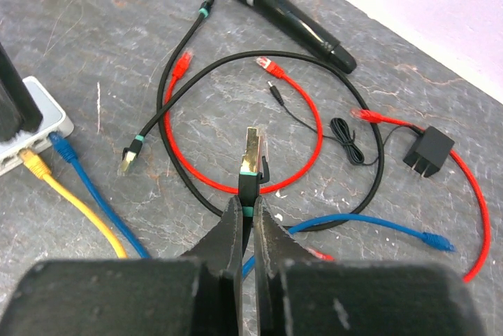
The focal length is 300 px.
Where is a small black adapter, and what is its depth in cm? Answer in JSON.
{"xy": [429, 150], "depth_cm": 34.3}
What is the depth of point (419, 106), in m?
0.402
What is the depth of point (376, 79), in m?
0.411
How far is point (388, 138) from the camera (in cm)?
37.3
